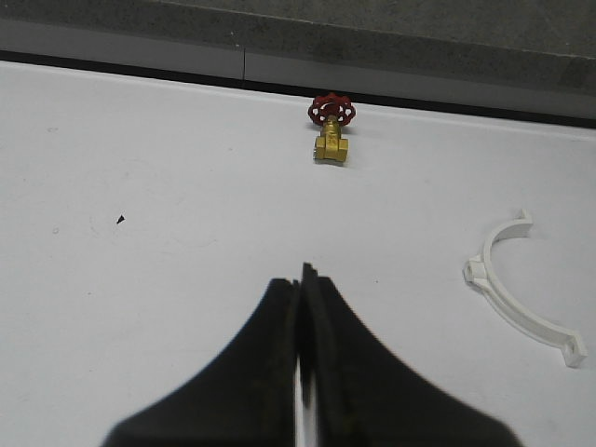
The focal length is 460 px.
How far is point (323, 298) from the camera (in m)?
0.109
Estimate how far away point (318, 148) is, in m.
0.475
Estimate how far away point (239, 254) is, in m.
0.393
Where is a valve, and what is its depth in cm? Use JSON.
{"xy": [331, 111], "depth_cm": 50.6}
